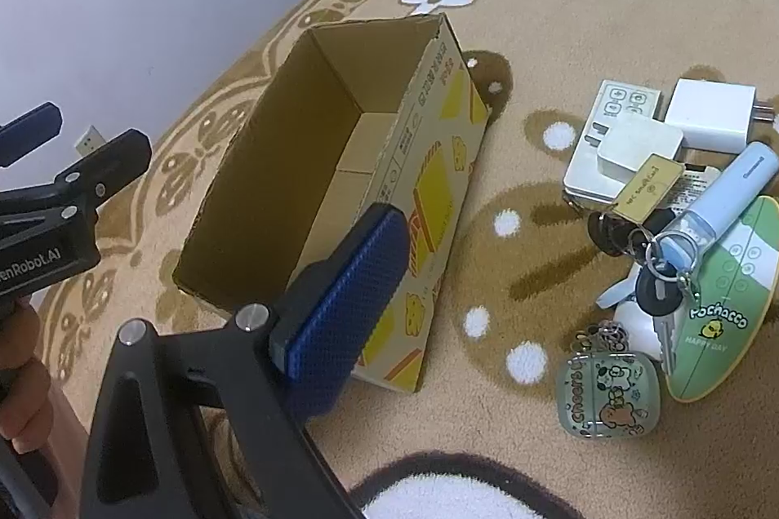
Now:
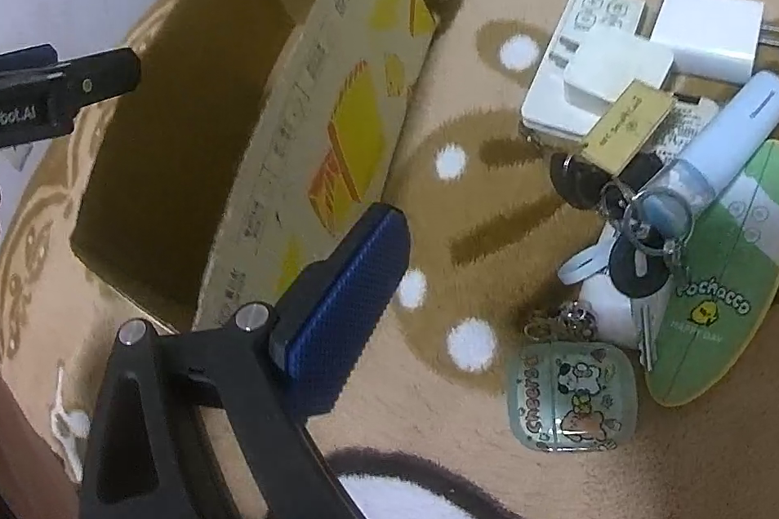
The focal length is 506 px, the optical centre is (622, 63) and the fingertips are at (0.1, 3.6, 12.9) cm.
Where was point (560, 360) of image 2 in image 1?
[599, 365]
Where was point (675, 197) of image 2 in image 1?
[685, 239]
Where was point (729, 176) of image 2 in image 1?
[728, 224]
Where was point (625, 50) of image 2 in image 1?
[646, 130]
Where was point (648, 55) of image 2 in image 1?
[664, 134]
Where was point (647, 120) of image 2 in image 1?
[663, 183]
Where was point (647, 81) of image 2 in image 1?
[662, 154]
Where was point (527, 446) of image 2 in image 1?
[572, 436]
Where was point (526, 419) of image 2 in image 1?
[572, 412]
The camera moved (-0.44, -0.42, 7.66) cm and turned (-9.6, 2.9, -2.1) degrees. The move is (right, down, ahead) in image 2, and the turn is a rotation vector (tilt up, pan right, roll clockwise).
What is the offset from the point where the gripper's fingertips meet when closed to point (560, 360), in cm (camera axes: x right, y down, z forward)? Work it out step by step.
Match in image 1: (599, 365)
Lens distortion: too large to triangulate
Estimated depth ≈ 18.6 cm
Right of the camera ≈ -2.6 cm
Down from the camera ≈ 12.6 cm
From the fingertips = (right, down, depth) − fingertips = (-2.6, 12.6, 18.6) − (0.1, 3.6, 12.9) = (-2.7, 9.0, 5.7) cm
Would closing now pinch that exact spot? no
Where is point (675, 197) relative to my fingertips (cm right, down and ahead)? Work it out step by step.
Match in image 1: (685, 239)
Lens distortion: too large to triangulate
Estimated depth ≈ 20.8 cm
Right of the camera ≈ 2.3 cm
Down from the camera ≈ 5.7 cm
From the fingertips = (right, down, depth) − fingertips = (2.3, 5.7, 20.8) − (0.1, 3.6, 12.9) = (2.2, 2.1, 7.9) cm
Would closing now pinch that exact spot? no
